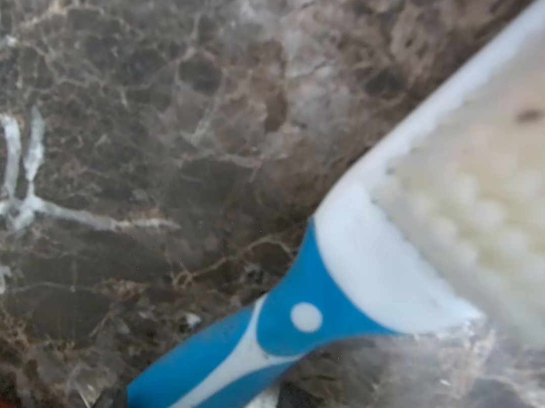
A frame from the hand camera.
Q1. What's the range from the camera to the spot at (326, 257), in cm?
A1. about 7.1 centimetres

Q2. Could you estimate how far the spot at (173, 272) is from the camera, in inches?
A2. about 3.7 inches

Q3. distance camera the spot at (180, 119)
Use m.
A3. about 0.085 metres

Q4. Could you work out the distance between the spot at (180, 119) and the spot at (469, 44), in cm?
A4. about 6.5 centimetres

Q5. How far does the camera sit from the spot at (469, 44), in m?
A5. about 0.082 metres

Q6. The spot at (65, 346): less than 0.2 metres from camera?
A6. yes

